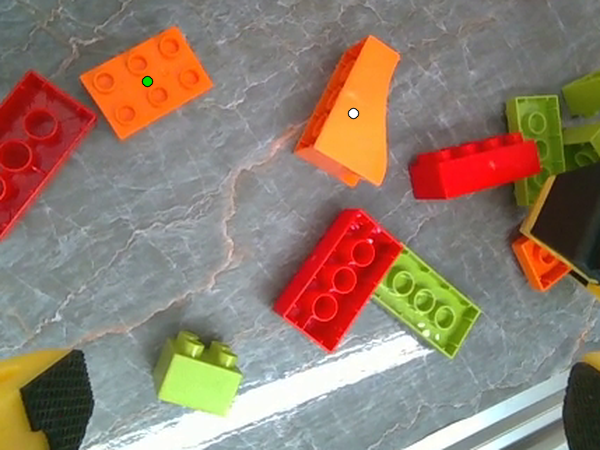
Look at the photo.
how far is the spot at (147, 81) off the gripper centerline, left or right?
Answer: 0.079m left
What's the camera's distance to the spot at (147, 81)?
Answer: 0.240m
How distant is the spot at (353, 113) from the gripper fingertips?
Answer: 0.178m
